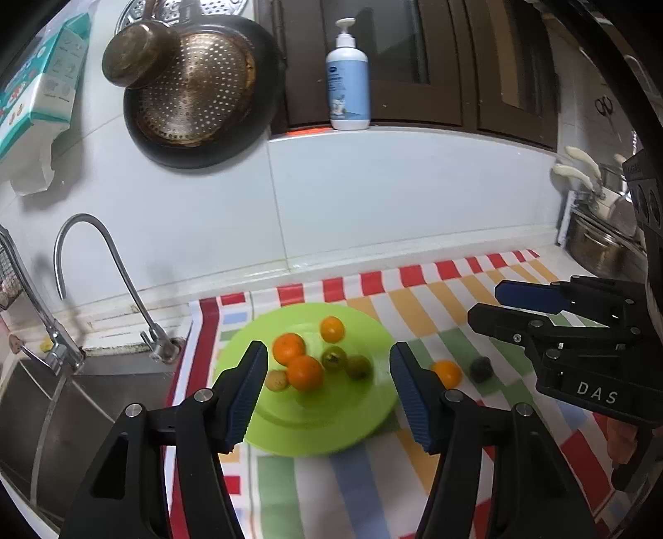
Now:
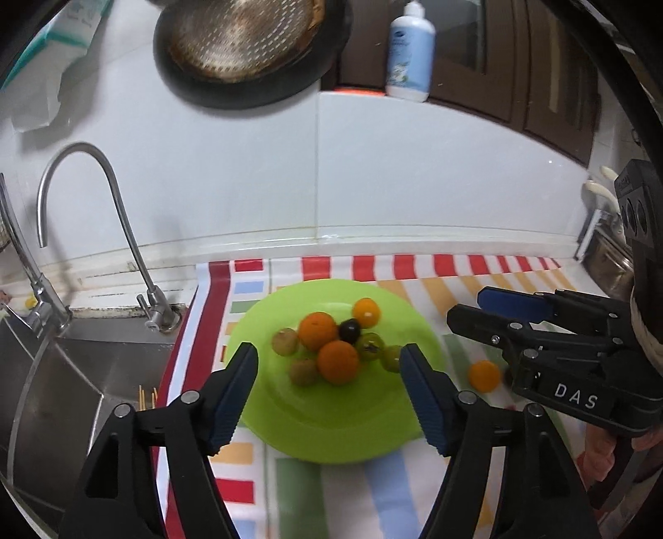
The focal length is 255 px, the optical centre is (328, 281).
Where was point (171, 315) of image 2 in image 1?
[172, 347]
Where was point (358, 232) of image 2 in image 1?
[325, 258]
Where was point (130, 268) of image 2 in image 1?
[133, 310]
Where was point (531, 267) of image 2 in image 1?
[505, 262]
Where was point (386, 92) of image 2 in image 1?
[332, 126]
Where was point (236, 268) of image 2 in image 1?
[223, 303]
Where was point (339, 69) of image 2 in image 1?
[287, 112]
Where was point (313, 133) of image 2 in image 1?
[269, 178]
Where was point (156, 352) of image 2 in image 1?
[160, 380]
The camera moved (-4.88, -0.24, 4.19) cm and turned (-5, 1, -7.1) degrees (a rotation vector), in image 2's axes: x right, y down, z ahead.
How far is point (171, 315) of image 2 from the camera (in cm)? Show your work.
Same point in image 1: (172, 347)
Lens distortion: too large to triangulate
Depth by eye ≈ 29.1 cm
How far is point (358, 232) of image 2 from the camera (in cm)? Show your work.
Same point in image 1: (325, 258)
Lens distortion: small
Without the rotation = (325, 258) rotated by (5, -1, 7.1) degrees = (325, 235)
Disparity in x = 325 - 358 = -33 px
Pixels from centre = 325 - 328 = -3 px
Depth = (focal length * move right - pixels from centre * move ahead) / disparity = (255 * (-4.88) - (-3) * 4.19) / (-33) = (-1244.4 - (-12.57)) / (-33) = -1231.83 / (-33) = 37.3 cm
